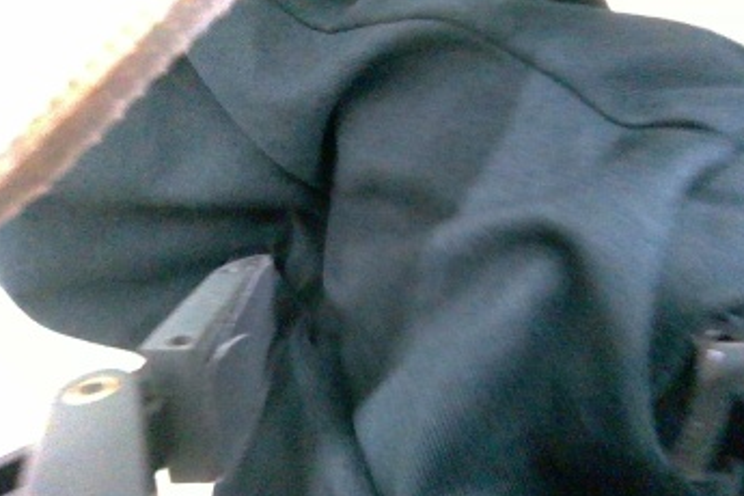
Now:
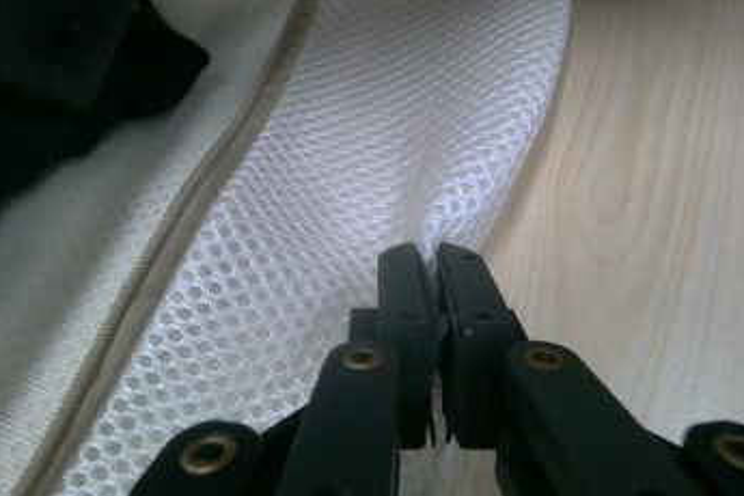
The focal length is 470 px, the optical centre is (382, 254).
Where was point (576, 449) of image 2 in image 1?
on the gripper
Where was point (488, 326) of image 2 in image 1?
on the gripper
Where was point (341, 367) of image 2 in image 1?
on the gripper
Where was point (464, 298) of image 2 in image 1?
on the gripper
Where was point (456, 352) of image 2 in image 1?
on the gripper
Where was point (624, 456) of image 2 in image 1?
on the gripper
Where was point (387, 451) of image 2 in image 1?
on the gripper
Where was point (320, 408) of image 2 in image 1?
on the gripper
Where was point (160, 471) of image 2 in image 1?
on the gripper
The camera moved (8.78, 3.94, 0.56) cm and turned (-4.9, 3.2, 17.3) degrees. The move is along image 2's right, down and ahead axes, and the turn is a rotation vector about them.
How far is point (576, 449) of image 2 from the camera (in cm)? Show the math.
Match in image 1: it moves with the camera, so can't triangulate
Estimated depth ≈ 5.5 cm
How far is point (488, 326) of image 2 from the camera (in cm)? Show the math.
Match in image 1: it moves with the camera, so can't triangulate
Estimated depth ≈ 7.6 cm
